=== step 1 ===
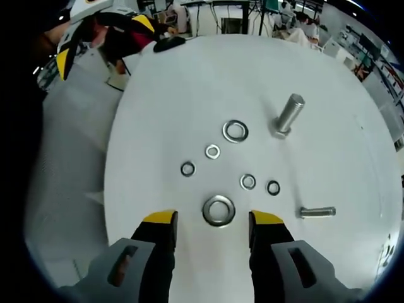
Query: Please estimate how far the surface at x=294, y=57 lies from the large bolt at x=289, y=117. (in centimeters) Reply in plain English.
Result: My estimate is 34.8 cm.
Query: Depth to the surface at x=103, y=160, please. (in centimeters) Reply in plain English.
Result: About 18.2 cm from the camera.
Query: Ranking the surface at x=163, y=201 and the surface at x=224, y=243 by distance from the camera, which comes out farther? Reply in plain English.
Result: Looks like the surface at x=163, y=201.
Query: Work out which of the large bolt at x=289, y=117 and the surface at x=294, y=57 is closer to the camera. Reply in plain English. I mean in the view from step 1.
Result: The closer one is the large bolt at x=289, y=117.
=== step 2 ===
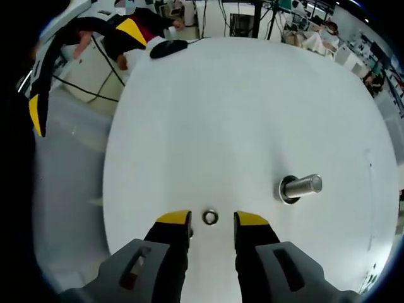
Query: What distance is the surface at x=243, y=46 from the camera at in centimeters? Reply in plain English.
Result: 27.4 cm, roughly.
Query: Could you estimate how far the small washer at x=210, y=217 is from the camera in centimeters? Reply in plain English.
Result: The depth is 14.5 cm.
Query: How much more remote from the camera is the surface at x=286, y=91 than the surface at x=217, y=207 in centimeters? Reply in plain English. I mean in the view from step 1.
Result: The surface at x=286, y=91 sits 6.4 cm further back.
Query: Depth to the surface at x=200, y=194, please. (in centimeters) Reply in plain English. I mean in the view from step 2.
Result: The surface at x=200, y=194 sits about 15.5 cm away.
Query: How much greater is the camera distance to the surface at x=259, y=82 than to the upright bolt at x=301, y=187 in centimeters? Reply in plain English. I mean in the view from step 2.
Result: That's about 11.4 cm.
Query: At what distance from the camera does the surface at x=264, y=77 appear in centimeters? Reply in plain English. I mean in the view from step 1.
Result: Depth: 21.9 cm.
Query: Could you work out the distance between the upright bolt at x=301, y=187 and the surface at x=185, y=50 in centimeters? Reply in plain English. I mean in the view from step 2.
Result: The distance is about 38.8 cm.
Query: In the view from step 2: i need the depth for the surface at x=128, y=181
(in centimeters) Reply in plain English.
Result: Approximately 16.6 cm.
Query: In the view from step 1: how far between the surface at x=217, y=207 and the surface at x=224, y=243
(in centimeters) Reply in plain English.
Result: 4.2 cm
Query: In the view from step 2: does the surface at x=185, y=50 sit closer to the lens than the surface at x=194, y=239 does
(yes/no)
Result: No.
